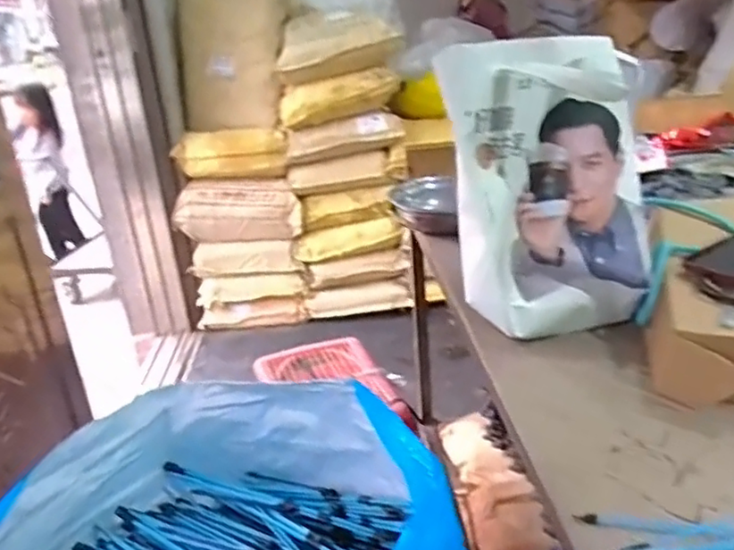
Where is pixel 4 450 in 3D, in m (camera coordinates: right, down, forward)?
(-0.698, 0.338, 1.209)

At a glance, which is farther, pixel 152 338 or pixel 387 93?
pixel 152 338

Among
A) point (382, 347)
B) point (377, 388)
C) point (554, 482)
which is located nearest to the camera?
point (554, 482)

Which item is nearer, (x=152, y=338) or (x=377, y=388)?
(x=377, y=388)

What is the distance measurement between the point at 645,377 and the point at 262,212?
1985 millimetres

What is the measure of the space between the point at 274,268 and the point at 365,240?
0.367m

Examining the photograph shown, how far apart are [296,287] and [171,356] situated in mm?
552

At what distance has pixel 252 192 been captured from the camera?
243.7 centimetres

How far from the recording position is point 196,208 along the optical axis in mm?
2377

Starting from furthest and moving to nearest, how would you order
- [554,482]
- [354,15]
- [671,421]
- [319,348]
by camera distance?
[354,15]
[319,348]
[671,421]
[554,482]

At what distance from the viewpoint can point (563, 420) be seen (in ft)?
2.071

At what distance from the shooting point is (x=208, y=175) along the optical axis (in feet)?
7.647

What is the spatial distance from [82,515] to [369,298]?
6.457ft

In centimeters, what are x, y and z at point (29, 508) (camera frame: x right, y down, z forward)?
(-32.3, 22.3, 59.9)

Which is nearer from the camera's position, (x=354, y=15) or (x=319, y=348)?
(x=319, y=348)

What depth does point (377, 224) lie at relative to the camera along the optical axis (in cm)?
242.1

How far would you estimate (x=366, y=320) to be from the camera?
8.744 feet

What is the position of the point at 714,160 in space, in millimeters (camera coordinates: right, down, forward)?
(744, -245, 1340)

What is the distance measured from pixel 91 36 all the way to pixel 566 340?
1821mm

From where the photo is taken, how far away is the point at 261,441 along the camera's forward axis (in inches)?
27.27

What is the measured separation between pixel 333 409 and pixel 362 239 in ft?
5.871

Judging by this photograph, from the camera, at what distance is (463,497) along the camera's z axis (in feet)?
4.852

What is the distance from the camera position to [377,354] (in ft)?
7.867
